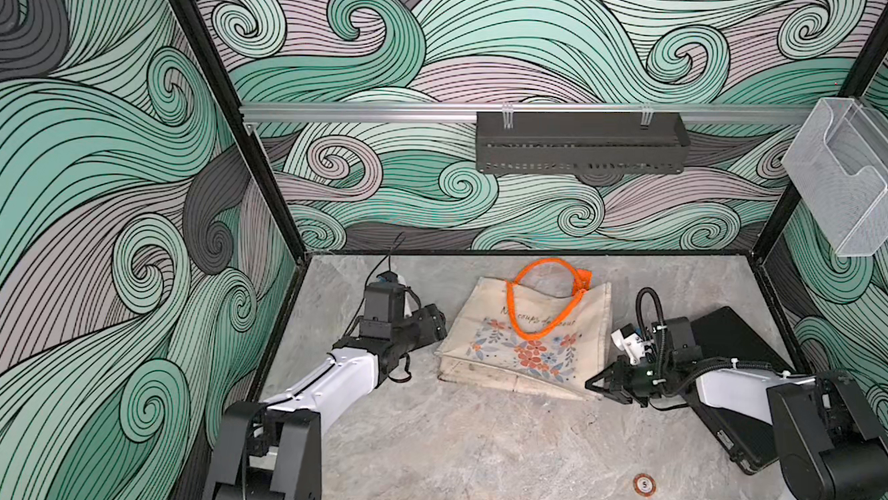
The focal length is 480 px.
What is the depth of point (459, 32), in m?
0.875
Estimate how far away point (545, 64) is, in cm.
91.4
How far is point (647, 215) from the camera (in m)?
1.210
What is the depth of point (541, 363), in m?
0.982
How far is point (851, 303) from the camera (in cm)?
96.0
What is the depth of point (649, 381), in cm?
82.6
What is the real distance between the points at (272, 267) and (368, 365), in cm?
66.5
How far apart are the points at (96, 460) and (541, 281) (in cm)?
87.1
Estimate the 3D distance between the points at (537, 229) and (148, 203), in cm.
79.4
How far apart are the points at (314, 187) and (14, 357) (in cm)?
68.1
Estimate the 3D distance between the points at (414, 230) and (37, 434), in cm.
80.7
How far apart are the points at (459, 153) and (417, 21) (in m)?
0.278
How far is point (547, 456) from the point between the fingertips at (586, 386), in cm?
15.0
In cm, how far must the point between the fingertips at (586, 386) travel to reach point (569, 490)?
19.0
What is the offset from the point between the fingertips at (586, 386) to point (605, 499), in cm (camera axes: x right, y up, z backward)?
1.9, -18.1, 8.4
